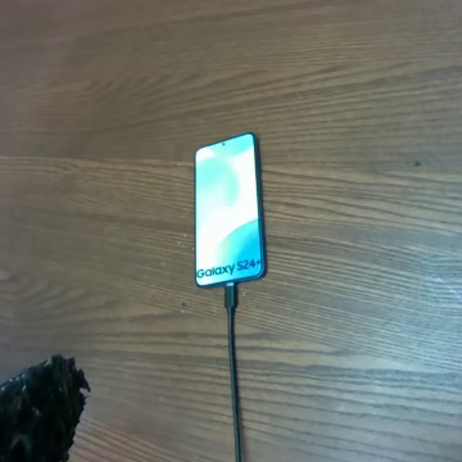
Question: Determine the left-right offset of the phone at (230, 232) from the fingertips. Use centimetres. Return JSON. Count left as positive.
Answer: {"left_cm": 6.1}

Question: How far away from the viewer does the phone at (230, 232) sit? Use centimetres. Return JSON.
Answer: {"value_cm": 41.4}

